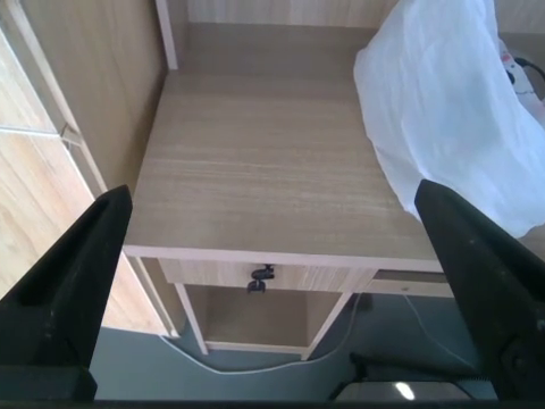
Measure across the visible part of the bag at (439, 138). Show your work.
Physical span ≈ 22.6 cm
Edges: (382, 170), (530, 90)
Span in the image = √((530 - 382)² + (170 - 90)²) = 168 px
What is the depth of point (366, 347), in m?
1.058
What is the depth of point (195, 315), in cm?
77.2
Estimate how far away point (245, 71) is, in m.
0.611
